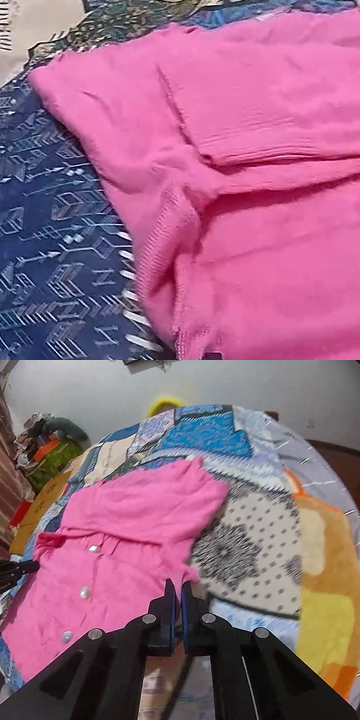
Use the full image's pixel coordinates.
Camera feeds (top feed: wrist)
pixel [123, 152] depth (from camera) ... 20.0 centimeters
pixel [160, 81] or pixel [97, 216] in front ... Pixel [97, 216]
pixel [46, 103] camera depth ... 22.9 centimeters
